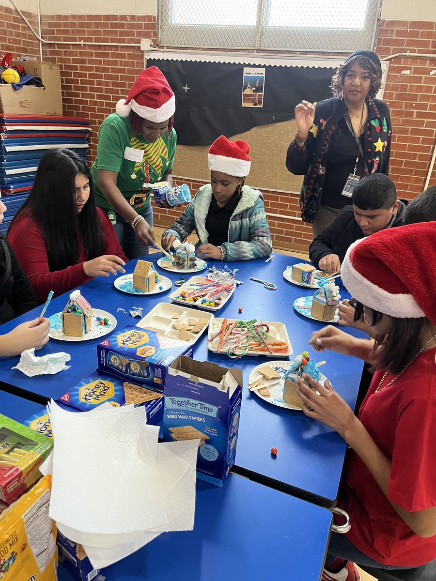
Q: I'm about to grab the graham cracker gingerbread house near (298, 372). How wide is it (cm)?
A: 8.5cm.
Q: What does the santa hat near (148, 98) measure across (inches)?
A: 10.4in.
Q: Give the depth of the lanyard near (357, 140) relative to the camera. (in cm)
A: 268.3cm.
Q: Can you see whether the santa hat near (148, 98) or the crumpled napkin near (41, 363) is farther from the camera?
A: The santa hat.
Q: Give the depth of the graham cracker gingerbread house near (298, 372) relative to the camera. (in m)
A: 1.451m.
